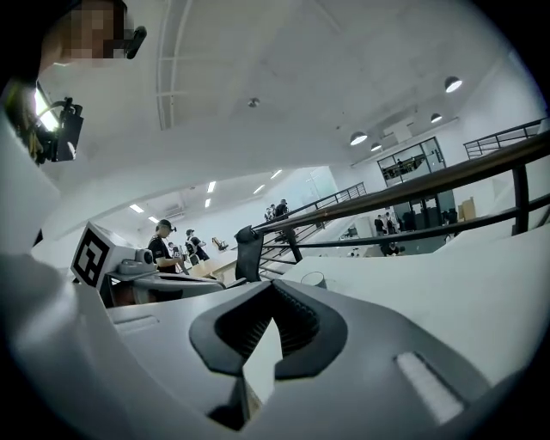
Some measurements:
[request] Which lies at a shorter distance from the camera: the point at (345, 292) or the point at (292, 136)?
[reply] point at (345, 292)
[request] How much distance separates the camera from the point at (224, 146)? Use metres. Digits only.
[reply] 2.45
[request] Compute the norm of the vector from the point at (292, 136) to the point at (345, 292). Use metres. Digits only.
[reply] 3.92
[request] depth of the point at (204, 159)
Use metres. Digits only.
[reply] 2.27
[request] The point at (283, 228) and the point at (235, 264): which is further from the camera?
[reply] point at (235, 264)
